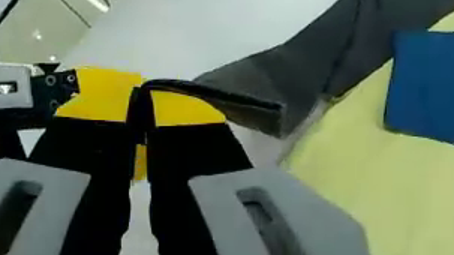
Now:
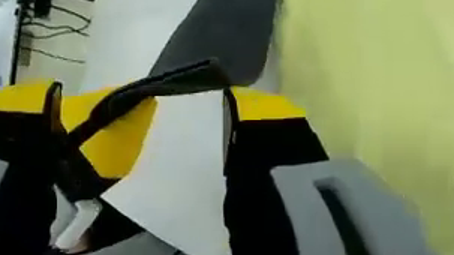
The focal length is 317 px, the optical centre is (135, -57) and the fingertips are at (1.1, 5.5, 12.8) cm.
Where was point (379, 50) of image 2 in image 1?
[367, 211]
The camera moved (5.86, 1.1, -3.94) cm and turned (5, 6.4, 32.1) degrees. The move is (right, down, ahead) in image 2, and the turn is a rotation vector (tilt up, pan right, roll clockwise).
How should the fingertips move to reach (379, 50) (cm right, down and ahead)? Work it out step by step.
Match in image 1: (367, 211)
Lens distortion: too large to triangulate
Depth ≈ 16.1 cm
Right of the camera ≈ 16.8 cm
Down from the camera ≈ 7.3 cm
Offset = (right, down, depth) − fingertips = (16.8, 7.3, 16.1) − (1.1, 5.5, 12.8) = (15.7, 1.8, 3.3) cm
Between the fingers? no
